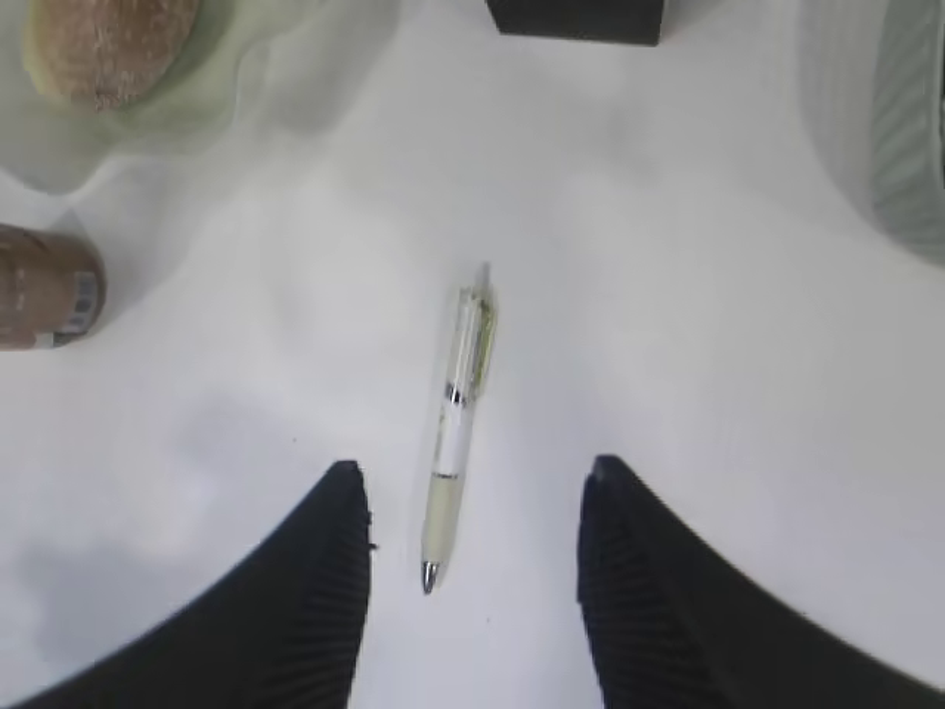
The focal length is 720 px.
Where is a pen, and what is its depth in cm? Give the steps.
Location: (470, 350)
Edges: (426, 593), (486, 264)
Apparent size = sqrt((486 - 426)^2 + (593 - 264)^2) = 334 px
Real size: about 15.0 cm
Distance from the camera = focal length * real size / apparent size = 720 * 15.0 / 334 = 32.3 cm
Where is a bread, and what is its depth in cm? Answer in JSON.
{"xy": [93, 52], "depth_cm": 31.0}
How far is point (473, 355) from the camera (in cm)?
32.0
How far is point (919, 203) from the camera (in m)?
0.230
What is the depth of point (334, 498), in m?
0.101
